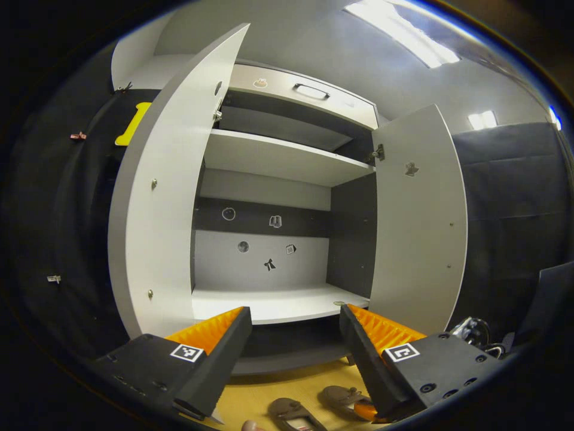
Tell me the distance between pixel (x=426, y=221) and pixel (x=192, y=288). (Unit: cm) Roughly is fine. 66
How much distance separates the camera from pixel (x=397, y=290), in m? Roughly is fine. 0.39
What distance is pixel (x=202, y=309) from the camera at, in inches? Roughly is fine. 15
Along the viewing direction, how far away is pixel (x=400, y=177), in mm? 442
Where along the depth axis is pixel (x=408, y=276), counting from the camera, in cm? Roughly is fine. 37
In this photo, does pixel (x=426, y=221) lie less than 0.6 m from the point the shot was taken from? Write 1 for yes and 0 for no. 1
